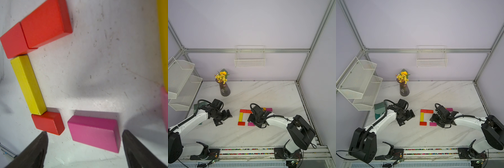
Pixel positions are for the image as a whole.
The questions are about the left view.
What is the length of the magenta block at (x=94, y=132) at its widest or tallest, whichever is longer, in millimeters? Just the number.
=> 62
